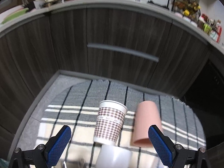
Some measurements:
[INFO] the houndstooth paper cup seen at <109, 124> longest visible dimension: 9.4 cm.
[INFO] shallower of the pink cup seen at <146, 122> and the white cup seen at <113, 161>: The white cup.
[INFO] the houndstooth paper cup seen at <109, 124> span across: 5.9 cm.
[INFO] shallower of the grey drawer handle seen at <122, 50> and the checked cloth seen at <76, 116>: The checked cloth.
